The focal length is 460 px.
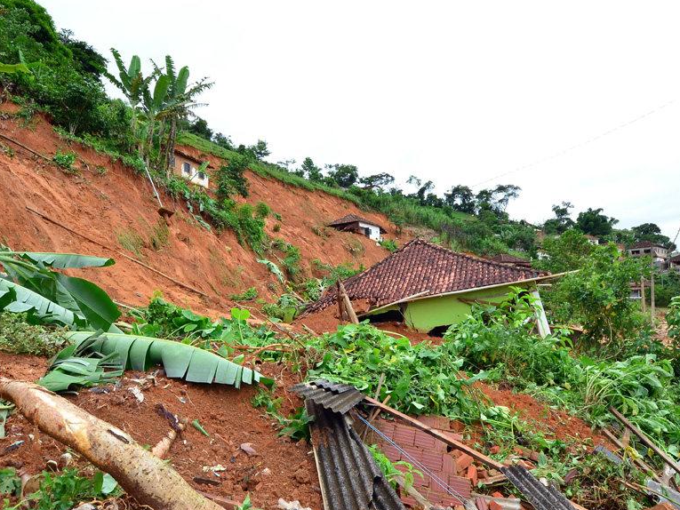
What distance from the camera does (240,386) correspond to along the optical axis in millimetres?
4317

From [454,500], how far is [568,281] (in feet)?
23.5

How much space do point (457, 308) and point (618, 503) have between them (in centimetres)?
889

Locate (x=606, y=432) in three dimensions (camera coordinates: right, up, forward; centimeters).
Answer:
(302, -203, 547)

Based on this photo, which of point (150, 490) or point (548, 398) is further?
point (548, 398)

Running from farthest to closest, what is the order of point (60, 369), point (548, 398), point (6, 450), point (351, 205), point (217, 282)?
point (351, 205) > point (217, 282) > point (548, 398) > point (60, 369) > point (6, 450)

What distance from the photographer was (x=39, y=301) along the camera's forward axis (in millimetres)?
4442

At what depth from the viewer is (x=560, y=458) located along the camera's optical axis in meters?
4.75

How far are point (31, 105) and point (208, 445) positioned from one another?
1334cm

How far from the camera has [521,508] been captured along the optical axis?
367 cm

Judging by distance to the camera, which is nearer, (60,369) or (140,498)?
(140,498)

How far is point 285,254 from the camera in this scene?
873 inches

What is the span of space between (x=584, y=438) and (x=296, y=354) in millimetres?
3305

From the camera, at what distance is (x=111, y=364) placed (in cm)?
387

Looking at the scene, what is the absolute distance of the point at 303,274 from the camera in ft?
71.8

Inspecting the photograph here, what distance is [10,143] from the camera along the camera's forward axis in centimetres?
1126

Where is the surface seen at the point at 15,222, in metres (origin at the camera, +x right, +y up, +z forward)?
(-6.39, 0.64, 8.57)

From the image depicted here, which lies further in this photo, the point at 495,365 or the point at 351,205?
the point at 351,205

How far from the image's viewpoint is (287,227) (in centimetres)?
2827

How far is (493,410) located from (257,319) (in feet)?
21.6

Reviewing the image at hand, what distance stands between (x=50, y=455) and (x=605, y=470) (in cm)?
467

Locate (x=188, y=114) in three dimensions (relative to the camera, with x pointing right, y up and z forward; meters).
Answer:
(-5.04, 4.67, 14.88)

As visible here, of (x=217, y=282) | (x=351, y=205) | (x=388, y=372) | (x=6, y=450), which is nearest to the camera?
(x=6, y=450)
